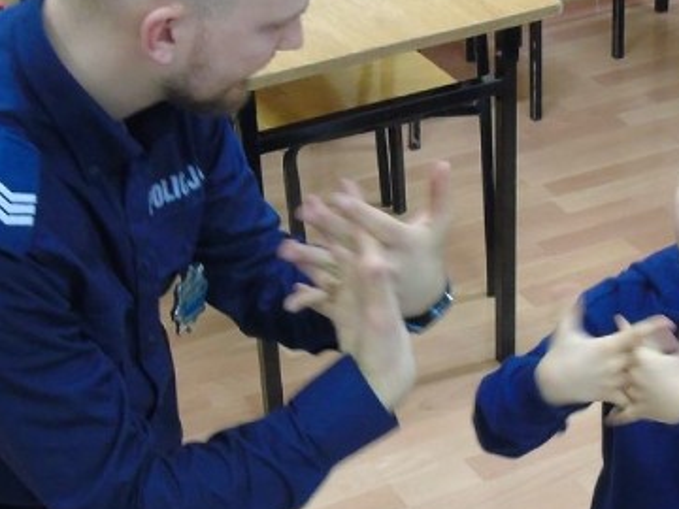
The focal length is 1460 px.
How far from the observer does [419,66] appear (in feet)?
9.04

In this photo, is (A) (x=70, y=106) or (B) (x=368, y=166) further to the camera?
(B) (x=368, y=166)

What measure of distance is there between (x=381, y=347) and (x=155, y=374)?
278 mm

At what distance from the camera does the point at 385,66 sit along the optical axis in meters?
2.75

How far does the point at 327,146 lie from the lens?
3629mm

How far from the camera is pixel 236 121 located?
232 cm

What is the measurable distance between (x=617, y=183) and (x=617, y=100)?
17.8 inches

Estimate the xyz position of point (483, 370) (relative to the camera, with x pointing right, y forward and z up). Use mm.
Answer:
(272, 2736, -218)

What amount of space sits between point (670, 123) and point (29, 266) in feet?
8.24

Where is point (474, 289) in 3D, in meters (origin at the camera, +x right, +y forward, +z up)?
(0.28, 2.97, -0.07)

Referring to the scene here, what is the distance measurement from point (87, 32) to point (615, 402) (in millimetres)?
637

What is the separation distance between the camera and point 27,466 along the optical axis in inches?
54.8

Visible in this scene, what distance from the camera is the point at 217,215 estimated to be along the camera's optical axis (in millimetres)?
1764

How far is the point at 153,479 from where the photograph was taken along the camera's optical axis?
4.70ft

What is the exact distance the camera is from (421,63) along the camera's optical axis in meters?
2.78

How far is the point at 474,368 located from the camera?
274cm

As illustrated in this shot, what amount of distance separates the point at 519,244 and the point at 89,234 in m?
1.79

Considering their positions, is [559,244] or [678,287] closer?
[678,287]

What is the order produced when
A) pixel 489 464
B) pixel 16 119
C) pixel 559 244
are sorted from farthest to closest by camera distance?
pixel 559 244
pixel 489 464
pixel 16 119

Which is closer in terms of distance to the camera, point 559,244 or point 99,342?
point 99,342

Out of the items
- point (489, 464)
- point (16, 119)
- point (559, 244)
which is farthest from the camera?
point (559, 244)

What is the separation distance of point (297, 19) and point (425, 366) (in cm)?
142

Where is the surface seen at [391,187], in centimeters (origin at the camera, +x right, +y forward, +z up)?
(12, 323, 15)
